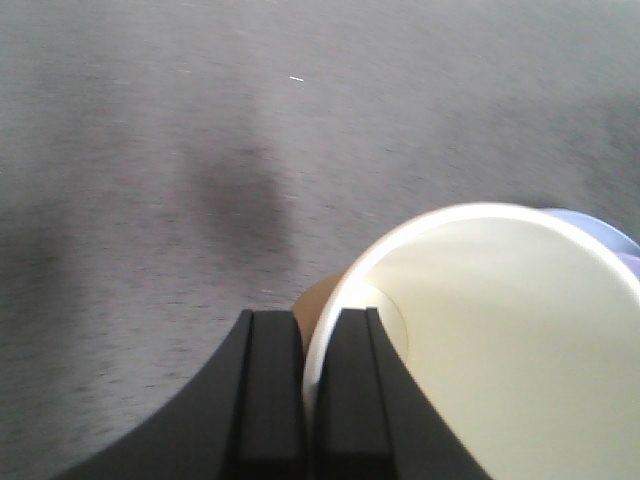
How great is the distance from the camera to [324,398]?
0.264 ft

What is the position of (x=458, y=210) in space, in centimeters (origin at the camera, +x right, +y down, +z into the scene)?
(3.3, -0.2, 10.9)

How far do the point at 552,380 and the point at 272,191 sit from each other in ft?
0.965

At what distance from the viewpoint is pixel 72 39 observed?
0.402 meters

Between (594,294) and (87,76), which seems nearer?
(594,294)

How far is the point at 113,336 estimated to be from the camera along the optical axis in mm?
325

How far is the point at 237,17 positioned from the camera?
1.504 feet

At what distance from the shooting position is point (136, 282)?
1.124 feet

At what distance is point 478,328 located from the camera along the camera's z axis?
151 millimetres

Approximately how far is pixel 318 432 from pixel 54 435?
0.941ft

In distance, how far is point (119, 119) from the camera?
15.19 inches

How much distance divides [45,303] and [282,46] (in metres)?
0.296

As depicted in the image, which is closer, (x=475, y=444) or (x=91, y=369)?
(x=475, y=444)

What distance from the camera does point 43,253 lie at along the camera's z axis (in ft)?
1.092

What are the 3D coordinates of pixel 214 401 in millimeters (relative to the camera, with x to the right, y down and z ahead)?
(-15, 28, 76)

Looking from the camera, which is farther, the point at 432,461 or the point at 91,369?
the point at 91,369
